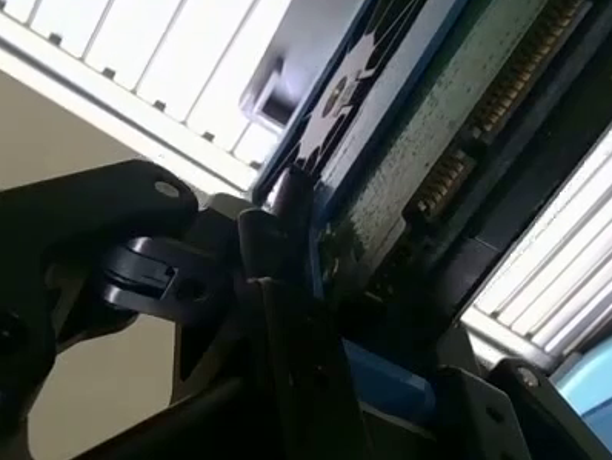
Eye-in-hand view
<question>Looking at this photo, what's the depth of pixel x=529, y=331?</question>
<answer>517 mm</answer>
<question>What distance is pixel x=303, y=410 from the camera at?</question>
<answer>77 mm</answer>
<question>what is distance of pixel x=151, y=122 to the camera</question>
<answer>443 mm</answer>
<question>Figure out whether pixel x=123, y=450 or pixel x=153, y=363 is nearer the camera.</question>
<answer>pixel x=123, y=450</answer>
<question>Relative to the camera, is pixel x=492, y=323 farther off than pixel x=355, y=117?</question>
<answer>yes</answer>
<question>How far from pixel x=153, y=363 is pixel x=303, y=410?</question>
<answer>1608 mm</answer>
